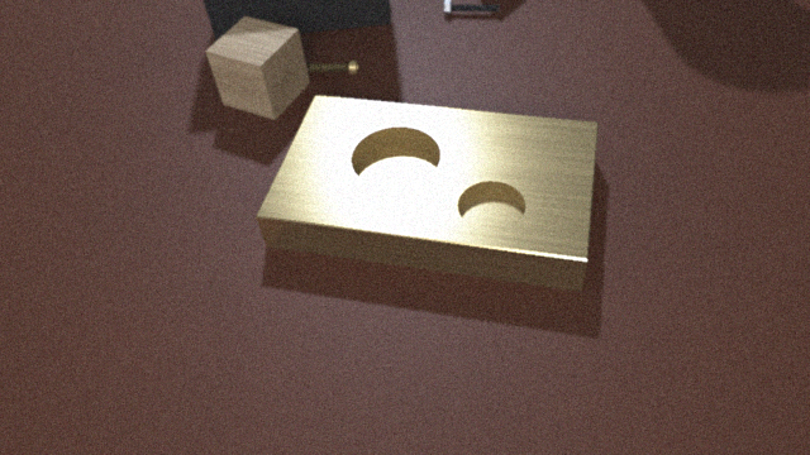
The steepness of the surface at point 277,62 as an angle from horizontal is 90°.
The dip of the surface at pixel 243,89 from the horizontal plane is 90°.
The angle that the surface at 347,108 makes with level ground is 0°.
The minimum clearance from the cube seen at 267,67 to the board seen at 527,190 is 2.1 centimetres.
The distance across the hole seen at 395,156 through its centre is 3.3 centimetres.
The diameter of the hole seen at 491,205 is 2.3 centimetres.
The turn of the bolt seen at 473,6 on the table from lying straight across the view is 8°.
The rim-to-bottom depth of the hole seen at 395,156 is 0.8 centimetres.
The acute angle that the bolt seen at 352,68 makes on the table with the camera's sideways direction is 4°.
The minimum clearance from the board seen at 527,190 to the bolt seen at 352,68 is 3.4 centimetres.
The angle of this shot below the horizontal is 49°.
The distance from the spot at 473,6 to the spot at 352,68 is 7.3 centimetres.
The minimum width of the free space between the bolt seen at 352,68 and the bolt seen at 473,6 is 5.6 centimetres.
